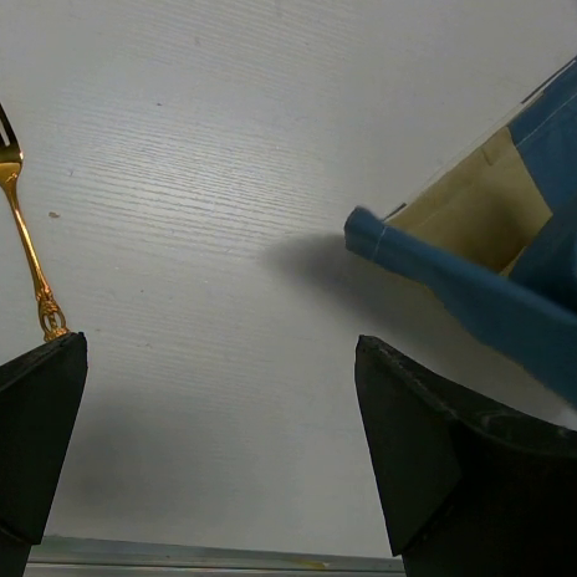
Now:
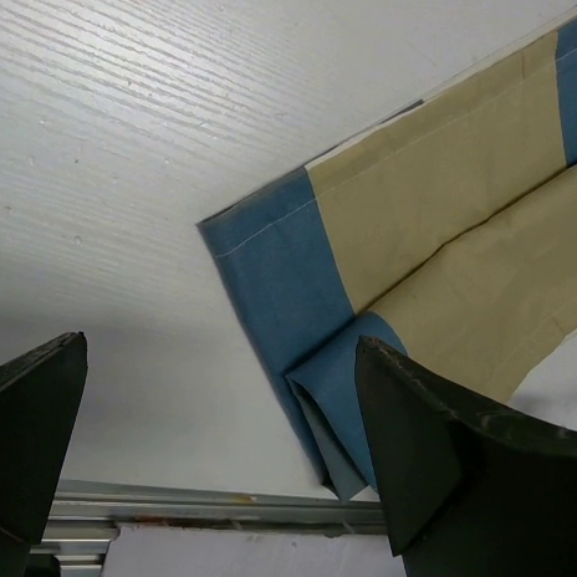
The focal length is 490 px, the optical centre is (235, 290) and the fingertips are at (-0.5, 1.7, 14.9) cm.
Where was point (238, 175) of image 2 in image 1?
[261, 282]
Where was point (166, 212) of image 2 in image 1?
[210, 318]
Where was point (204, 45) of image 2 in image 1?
[222, 196]
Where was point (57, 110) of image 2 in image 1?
[126, 258]
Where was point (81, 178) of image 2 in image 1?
[146, 302]
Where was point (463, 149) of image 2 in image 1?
[451, 233]
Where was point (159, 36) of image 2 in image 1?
[190, 197]
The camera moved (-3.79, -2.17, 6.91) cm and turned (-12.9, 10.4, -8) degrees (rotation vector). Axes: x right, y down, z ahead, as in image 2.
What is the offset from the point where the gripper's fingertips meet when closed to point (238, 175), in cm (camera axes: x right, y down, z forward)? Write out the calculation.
Match in image 1: (261, 282)
Lens distortion: small
With the camera's turn undone = (261, 282) rotated by (12.9, -10.4, 8) degrees = (180, 166)
Parallax in x = 180 − 238 = -58 px
Pixels from centre = 180 − 235 = -55 px
Depth = (focal length × move right − pixels from centre × move ahead) / parallax = (490 × (-3.79) − (-55) × 6.91) / (-58) = (-1857.1 − (-380.05)) / (-58) = -1477.05 / (-58) = 25.5 cm
Right of the camera = (x − centre x) × depth / focal length = (238 − 235) × 25.5 / 490 = 0.2 cm
Down from the camera = (y − centre y) × depth / focal length = (175 − 290) × 25.5 / 490 = -6.0 cm
Offset = (right, down, depth) − fingertips = (0.2, -6.0, 25.5) − (-0.5, 1.7, 14.9) = (0.7, -7.7, 10.6) cm
Would the fingertips close on that exact spot? no
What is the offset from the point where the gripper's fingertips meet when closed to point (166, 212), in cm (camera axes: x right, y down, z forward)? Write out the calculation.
Match in image 1: (210, 318)
Lens distortion: small
With the camera's turn undone = (210, 318) rotated by (12.9, -10.4, 8) degrees = (122, 196)
Parallax in x = 122 − 166 = -44 px
Pixels from centre = 122 − 235 = -113 px
Depth = (focal length × move right − pixels from centre × move ahead) / parallax = (490 × (-3.79) − (-113) × 6.91) / (-44) = (-1857.1 − (-780.83)) / (-44) = -1076.27 / (-44) = 24.5 cm
Right of the camera = (x − centre x) × depth / focal length = (166 − 235) × 24.5 / 490 = -3.5 cm
Down from the camera = (y − centre y) × depth / focal length = (212 − 290) × 24.5 / 490 = -3.9 cm
Offset = (right, down, depth) − fingertips = (-3.5, -3.9, 24.5) − (-0.5, 1.7, 14.9) = (-3.0, -5.6, 9.6) cm
Would the fingertips close on that exact spot? no
